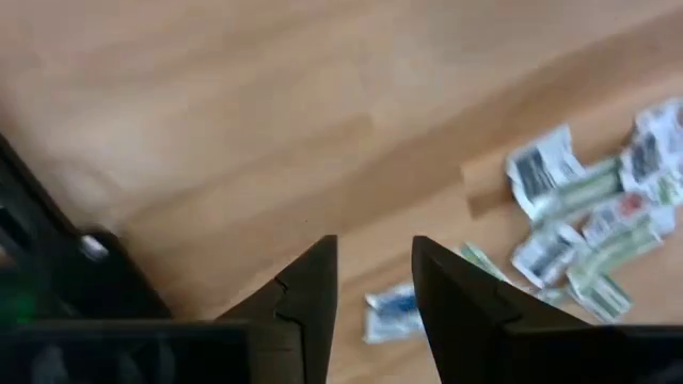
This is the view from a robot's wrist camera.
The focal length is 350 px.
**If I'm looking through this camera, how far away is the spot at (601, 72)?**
22.7 centimetres

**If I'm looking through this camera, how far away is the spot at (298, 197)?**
20.8 centimetres

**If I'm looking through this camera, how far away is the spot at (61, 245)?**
16.5 centimetres

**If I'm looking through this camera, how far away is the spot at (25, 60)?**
15.3 centimetres

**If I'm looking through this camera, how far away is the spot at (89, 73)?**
16.0 centimetres

